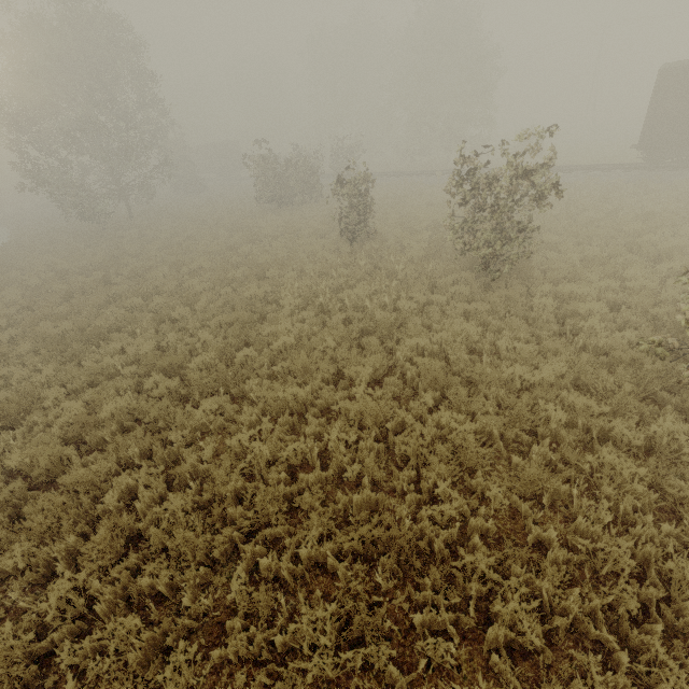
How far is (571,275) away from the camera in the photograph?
10047 millimetres

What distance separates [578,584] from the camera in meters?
3.97

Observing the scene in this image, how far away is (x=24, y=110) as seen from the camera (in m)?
23.7

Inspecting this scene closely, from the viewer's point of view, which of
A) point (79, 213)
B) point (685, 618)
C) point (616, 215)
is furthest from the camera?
point (79, 213)

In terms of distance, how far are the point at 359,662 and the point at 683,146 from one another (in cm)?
2676

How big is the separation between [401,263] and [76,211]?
96.3 feet

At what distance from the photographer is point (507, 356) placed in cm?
753

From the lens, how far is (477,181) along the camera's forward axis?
32.2 feet

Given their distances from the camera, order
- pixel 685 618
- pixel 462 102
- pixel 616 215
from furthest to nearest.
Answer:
pixel 462 102, pixel 616 215, pixel 685 618

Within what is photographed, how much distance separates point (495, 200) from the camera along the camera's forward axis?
969 centimetres

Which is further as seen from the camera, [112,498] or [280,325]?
[280,325]

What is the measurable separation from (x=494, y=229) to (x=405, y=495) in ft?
29.0

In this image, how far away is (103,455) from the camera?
6113mm

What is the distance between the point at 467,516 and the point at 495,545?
18.2 inches

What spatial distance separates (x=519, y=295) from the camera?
9211 millimetres

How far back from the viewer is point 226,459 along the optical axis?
6.03 m

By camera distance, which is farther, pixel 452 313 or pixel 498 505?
pixel 452 313

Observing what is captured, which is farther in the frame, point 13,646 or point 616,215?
point 616,215

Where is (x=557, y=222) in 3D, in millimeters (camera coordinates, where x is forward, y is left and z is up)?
(14555, -8983, 5162)

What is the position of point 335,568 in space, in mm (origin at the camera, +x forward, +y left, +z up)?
(4363, 116, -2843)
